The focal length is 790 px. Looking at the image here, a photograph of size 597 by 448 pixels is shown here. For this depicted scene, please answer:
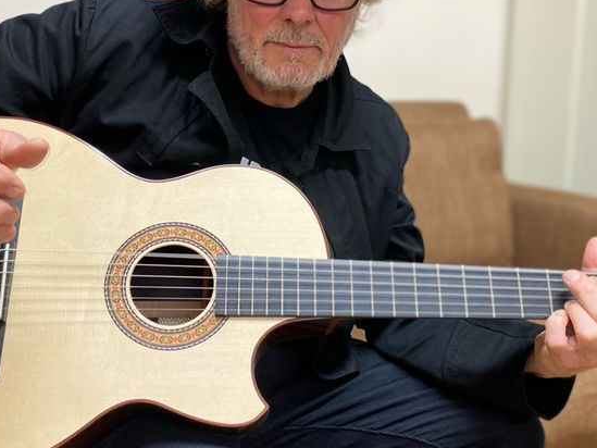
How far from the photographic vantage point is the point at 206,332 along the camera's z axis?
100cm

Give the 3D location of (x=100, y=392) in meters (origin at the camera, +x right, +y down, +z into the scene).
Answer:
(-0.24, 0.21, 0.96)

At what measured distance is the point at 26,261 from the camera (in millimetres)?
991

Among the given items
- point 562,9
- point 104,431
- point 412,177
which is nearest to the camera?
point 104,431

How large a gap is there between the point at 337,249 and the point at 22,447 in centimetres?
52

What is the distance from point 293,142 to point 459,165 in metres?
0.92

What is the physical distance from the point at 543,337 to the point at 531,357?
41 mm

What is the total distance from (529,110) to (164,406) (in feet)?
5.90

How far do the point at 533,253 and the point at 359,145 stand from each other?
3.41 ft

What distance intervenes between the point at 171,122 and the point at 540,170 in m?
1.62

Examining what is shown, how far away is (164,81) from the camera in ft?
3.87

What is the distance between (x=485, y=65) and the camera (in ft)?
8.07

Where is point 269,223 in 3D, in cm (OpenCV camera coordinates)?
(-4, 0, 105)

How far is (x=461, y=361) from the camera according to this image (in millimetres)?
1223

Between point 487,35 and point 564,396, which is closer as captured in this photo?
point 564,396

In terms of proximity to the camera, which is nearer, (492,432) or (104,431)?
(104,431)

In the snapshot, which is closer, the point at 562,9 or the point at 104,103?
the point at 104,103

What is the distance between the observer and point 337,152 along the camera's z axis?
1.25 meters

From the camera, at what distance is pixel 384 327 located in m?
1.35

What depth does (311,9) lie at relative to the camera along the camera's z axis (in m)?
1.13

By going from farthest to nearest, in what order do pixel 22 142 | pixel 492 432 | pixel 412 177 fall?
pixel 412 177 > pixel 492 432 > pixel 22 142

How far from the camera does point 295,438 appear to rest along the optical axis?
1.21 metres

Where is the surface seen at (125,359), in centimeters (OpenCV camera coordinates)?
(-22, 17, 98)
